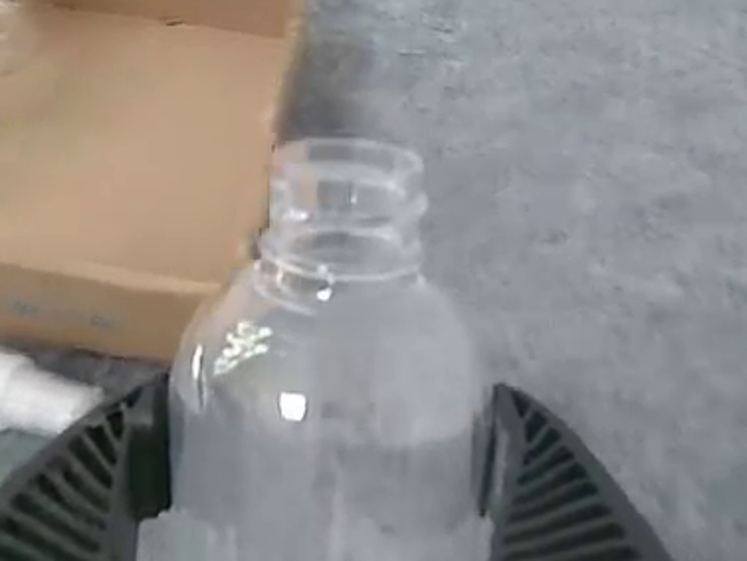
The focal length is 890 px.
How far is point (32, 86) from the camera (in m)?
0.326
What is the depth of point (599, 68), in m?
0.326
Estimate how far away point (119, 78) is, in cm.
32.8
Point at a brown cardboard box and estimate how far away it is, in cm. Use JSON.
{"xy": [107, 209], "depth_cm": 29.8}
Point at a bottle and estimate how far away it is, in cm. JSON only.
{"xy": [327, 554], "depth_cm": 12.2}
